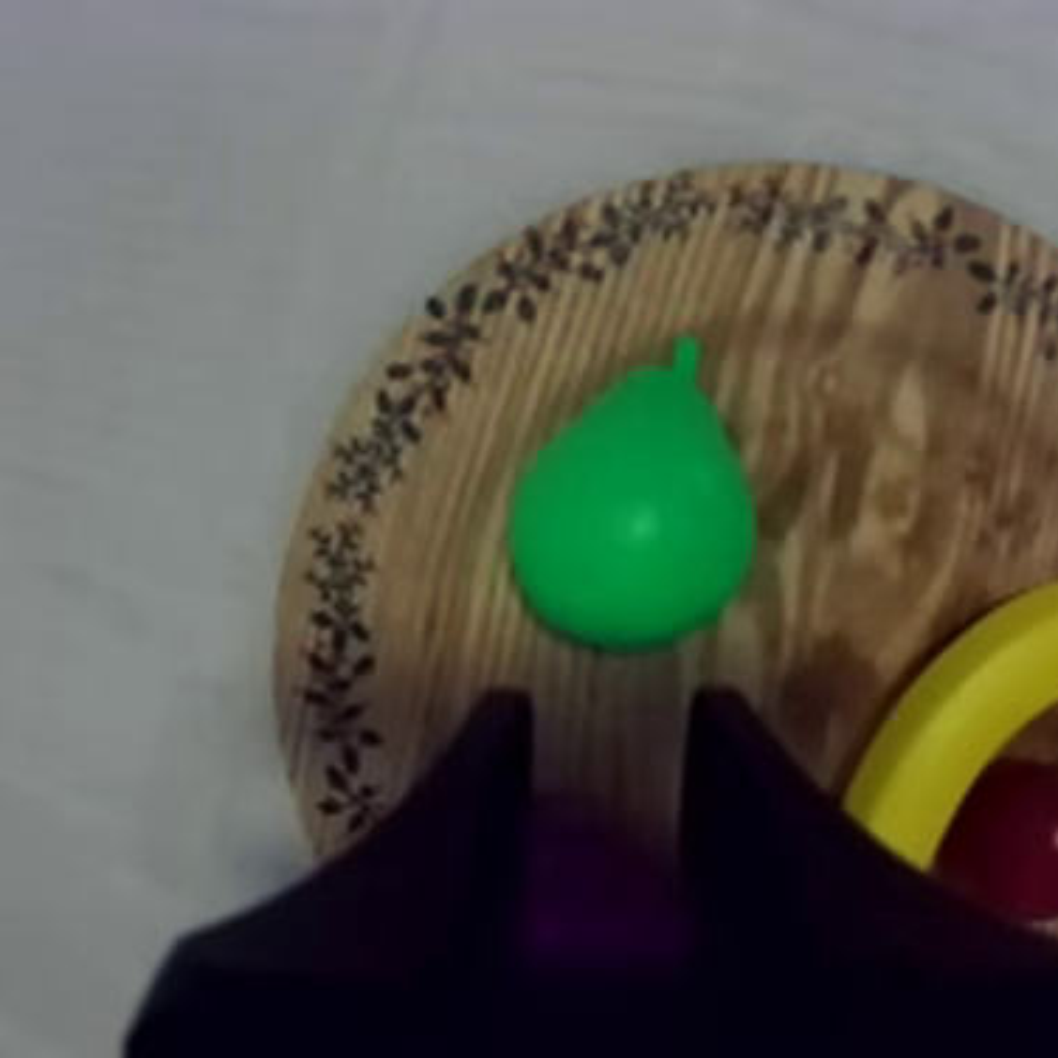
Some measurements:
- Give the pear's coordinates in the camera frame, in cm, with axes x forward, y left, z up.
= (29.0, -1.3, 0.8)
